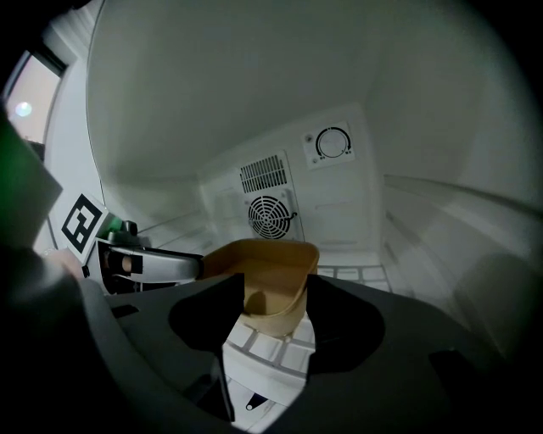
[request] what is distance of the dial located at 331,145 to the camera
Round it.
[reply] 15 cm
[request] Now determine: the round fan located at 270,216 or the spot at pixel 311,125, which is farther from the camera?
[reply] The round fan located at 270,216
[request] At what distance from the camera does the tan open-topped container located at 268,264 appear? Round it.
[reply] 16 cm
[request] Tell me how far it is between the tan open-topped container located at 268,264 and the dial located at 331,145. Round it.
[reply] 18 cm
